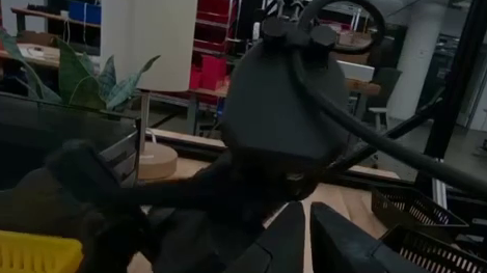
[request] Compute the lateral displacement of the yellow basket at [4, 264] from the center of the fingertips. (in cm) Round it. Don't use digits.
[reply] Left twenty-three centimetres.
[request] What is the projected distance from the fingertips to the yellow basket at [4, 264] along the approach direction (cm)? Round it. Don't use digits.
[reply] Twelve centimetres.
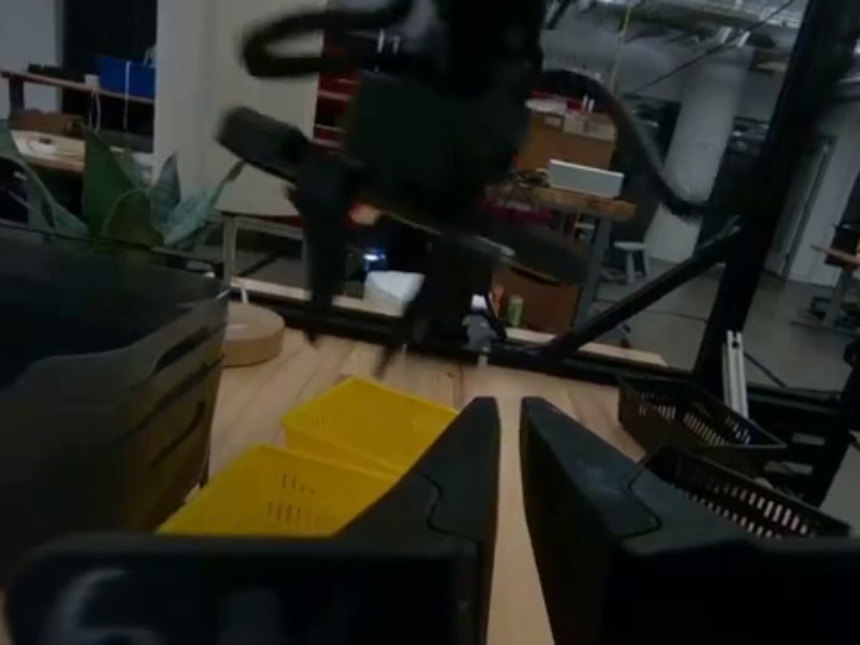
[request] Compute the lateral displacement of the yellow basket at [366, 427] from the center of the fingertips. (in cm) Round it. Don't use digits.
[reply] Left nine centimetres.
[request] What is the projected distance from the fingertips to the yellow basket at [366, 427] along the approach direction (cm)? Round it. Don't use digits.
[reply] Thirty-three centimetres.
